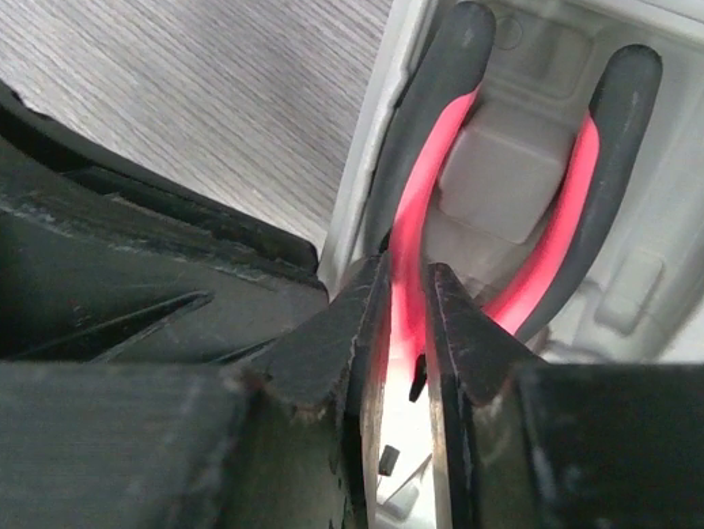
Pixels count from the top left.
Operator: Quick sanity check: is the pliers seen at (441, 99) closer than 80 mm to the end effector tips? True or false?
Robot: true
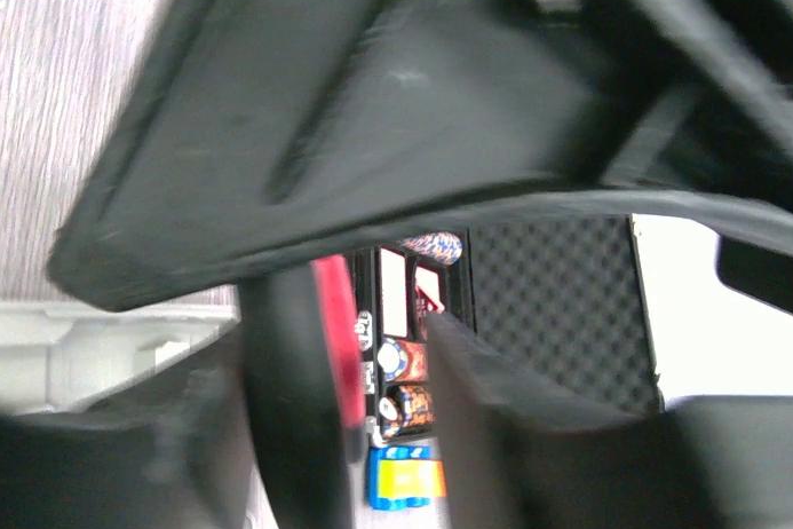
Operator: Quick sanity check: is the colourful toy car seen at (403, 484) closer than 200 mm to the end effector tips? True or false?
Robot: false
